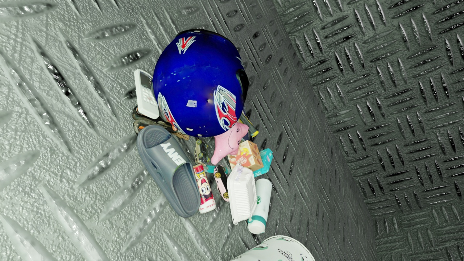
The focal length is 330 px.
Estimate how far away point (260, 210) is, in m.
1.177
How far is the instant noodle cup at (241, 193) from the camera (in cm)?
109.0
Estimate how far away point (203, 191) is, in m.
0.915
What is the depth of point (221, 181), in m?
1.050
